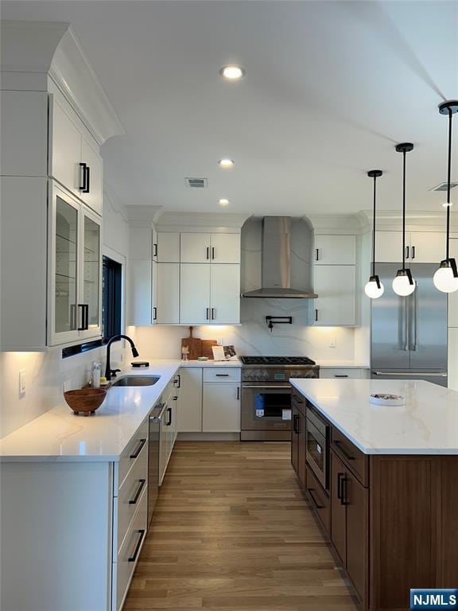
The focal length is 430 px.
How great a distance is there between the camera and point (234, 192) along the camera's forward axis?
4113mm

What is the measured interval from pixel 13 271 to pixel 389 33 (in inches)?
71.8

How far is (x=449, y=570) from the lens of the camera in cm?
192

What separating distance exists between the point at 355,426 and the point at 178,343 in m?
3.45

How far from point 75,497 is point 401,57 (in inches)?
92.8

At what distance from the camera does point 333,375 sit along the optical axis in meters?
4.96

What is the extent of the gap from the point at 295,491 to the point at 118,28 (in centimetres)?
343

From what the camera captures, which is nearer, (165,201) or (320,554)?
(320,554)

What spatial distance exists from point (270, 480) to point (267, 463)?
45 cm

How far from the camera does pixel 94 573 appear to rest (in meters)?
1.76

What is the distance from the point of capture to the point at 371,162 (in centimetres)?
322

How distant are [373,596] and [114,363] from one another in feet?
9.46

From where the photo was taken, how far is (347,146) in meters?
2.92

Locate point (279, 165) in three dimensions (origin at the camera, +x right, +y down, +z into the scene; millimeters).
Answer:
(396, -1093, 3338)

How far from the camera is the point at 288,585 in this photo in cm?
234

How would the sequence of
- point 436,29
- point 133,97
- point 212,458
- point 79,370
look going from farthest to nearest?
point 212,458 > point 79,370 > point 133,97 > point 436,29

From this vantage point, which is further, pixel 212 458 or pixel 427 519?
pixel 212 458

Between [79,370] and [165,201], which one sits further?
[165,201]

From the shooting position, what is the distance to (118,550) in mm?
1834

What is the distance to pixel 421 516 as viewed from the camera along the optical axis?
6.33 ft

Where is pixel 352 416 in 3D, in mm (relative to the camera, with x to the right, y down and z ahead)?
(716, 642, 2467)

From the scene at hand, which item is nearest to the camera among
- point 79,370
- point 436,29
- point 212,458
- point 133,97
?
point 436,29

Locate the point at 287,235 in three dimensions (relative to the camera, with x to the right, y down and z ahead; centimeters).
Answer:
(72, -85, 522)
